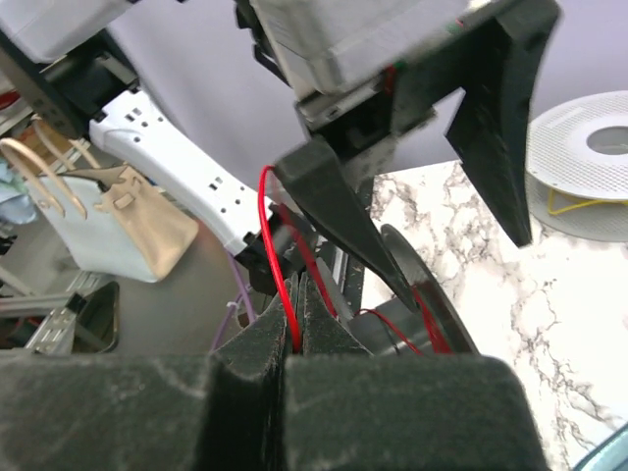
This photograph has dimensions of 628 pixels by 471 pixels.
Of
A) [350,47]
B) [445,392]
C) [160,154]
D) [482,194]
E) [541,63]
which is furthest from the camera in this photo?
[160,154]

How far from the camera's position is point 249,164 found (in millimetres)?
753

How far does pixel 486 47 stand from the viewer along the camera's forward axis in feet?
0.487

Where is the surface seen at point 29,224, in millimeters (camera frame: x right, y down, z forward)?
(-1634, -76, 2170)

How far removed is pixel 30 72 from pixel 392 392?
42.1 cm

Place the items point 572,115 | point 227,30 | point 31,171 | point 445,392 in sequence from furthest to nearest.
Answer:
point 31,171 > point 227,30 > point 572,115 > point 445,392

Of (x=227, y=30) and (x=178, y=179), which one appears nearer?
(x=178, y=179)

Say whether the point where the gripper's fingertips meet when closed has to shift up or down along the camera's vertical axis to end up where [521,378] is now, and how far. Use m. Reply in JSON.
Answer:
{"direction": "down", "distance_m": 0.115}

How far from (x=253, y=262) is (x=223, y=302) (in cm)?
19.2

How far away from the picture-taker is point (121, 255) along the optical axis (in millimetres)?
651

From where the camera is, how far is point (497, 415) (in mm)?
31

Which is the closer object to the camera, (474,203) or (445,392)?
(445,392)

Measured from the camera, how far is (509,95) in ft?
0.513

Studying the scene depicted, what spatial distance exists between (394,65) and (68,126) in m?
0.352

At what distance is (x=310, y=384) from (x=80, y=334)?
74.7 cm

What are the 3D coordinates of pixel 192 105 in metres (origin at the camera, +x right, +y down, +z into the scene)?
(-0.216, -0.230, 0.668)

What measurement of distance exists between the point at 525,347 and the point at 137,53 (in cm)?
67.9

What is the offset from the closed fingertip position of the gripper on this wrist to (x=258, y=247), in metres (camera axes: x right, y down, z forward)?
(-0.055, -0.009, 0.259)

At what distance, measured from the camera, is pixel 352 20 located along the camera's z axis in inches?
3.21

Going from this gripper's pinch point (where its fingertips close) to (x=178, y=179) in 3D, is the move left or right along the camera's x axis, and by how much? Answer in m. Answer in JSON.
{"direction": "left", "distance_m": 0.134}

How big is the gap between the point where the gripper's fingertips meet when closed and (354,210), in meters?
0.041

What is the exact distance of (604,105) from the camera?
1.566 feet

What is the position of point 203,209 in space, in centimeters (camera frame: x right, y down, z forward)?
(-11.8, -2.9, 40.2)

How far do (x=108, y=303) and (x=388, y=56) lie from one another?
0.722m

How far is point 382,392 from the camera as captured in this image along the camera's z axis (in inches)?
1.26

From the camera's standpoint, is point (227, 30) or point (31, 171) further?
point (31, 171)

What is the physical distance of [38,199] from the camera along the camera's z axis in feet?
2.257
